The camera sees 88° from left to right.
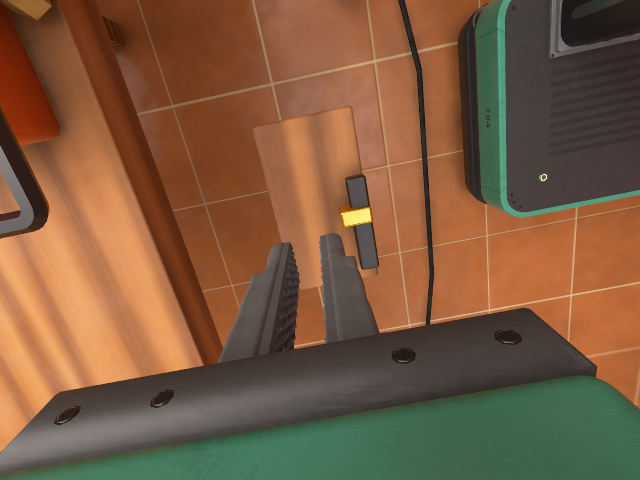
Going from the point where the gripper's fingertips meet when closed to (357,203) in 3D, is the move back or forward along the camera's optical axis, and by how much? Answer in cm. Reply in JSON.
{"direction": "forward", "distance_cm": 4.3}

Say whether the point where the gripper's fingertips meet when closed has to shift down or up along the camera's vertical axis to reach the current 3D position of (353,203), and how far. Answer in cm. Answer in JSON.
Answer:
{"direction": "up", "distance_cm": 3.5}

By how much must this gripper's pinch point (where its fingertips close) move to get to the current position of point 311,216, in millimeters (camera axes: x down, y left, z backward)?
(-28, 0, -61)

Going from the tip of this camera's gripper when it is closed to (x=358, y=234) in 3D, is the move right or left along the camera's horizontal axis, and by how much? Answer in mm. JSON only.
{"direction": "right", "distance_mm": 34}

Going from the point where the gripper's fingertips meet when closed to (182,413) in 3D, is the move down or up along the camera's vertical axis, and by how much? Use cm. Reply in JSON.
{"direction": "down", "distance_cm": 2.3}

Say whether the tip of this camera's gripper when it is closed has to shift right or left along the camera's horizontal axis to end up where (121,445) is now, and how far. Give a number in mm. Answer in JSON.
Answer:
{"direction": "left", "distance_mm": 30}

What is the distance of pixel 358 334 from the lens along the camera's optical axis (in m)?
0.092

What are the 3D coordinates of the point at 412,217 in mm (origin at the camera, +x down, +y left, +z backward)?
(-75, -308, -1094)

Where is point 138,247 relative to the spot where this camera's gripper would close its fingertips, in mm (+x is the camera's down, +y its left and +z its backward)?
(-4, 139, -77)

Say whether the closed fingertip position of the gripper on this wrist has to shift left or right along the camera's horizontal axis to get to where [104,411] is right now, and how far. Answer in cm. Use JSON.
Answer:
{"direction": "left", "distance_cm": 3.9}

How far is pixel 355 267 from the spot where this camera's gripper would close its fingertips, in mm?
56

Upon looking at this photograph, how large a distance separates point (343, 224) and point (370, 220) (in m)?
0.019

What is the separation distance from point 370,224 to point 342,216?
0.072ft

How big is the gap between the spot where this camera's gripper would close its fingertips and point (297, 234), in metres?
0.068

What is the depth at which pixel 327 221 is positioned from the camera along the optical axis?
0.813 ft

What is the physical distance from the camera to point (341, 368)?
0.066m

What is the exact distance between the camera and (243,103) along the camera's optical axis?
0.965 metres

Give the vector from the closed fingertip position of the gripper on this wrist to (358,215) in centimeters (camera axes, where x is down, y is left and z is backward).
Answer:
(-2.7, -3.3, -4.2)

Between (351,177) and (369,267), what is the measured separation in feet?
0.224

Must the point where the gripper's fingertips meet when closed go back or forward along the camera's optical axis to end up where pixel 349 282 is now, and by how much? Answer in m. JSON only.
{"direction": "back", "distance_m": 0.064}
